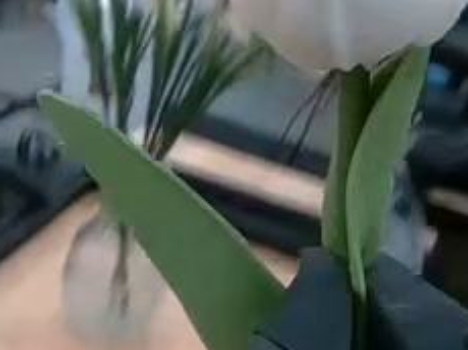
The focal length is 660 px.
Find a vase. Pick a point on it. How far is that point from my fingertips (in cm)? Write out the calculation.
Where the fingertips would meet: at (347, 291), depth ≈ 11.0 cm
Vase: at (110, 289), depth ≈ 45.4 cm
Forward = object depth − fingertip depth = 45.4 − 11.0 = 34.4 cm
Right of the fingertips ≈ -13.1 cm
Down from the fingertips ≈ 5.9 cm
Total distance = √(forward² + right² + down²) = √(34.4² + (-13.1)² + 5.9²) = 37.3 cm
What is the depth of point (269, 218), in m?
0.686
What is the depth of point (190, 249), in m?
0.113
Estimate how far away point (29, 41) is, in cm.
369.9
